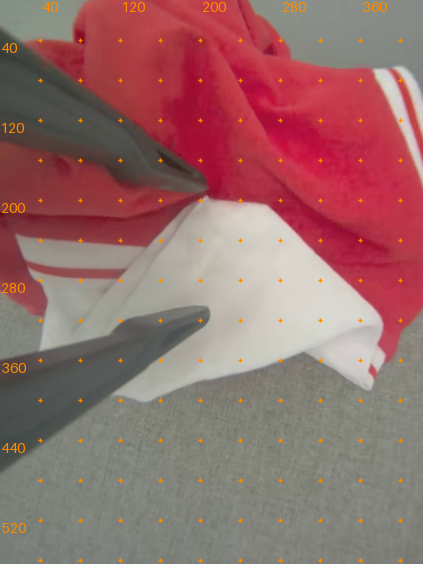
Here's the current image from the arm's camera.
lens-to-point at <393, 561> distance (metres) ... 0.126
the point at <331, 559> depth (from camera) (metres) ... 0.128
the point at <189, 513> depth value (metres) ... 0.136
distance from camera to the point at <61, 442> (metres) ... 0.147
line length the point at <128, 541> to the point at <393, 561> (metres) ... 0.121
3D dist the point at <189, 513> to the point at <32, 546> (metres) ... 0.082
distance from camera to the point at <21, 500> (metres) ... 0.147
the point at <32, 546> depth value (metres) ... 0.144
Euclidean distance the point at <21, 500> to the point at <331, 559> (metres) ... 0.151
